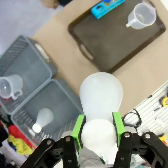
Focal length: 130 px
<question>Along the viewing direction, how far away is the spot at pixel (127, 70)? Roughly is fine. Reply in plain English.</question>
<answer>I'd say 0.57 meters.</answer>
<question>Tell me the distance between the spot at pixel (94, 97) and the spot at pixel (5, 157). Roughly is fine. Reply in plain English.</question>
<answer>Just about 2.83 meters.</answer>
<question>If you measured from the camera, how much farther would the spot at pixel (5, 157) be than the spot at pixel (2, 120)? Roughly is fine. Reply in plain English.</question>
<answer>by 0.40 meters</answer>
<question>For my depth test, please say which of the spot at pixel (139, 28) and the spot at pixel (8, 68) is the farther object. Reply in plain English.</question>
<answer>The more distant is the spot at pixel (8, 68).</answer>
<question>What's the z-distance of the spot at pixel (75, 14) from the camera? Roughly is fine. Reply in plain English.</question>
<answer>It's roughly 0.53 meters from the lens.</answer>
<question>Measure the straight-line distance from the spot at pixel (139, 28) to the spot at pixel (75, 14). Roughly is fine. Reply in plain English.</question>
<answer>Roughly 0.30 meters in a straight line.</answer>
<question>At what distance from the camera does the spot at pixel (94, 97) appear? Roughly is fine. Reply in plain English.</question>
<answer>About 0.18 meters.</answer>
